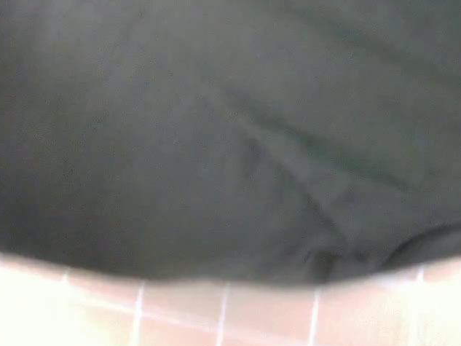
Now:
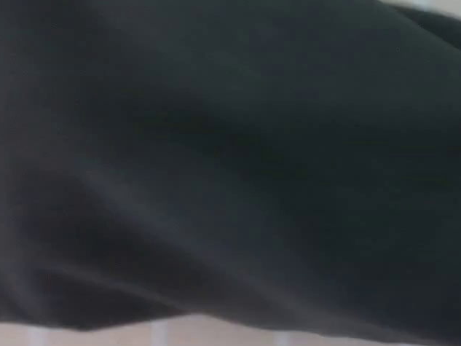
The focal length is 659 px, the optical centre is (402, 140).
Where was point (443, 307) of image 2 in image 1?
out of view
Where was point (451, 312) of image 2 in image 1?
out of view
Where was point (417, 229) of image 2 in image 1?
out of view
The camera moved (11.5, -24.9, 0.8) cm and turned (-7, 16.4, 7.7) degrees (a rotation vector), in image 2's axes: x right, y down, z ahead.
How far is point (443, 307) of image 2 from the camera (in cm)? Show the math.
Match in image 1: out of view, so can't triangulate
Depth by eye ≈ 21.6 cm
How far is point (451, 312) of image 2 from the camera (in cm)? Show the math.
Match in image 1: out of view, so can't triangulate
Depth by eye ≈ 21.6 cm
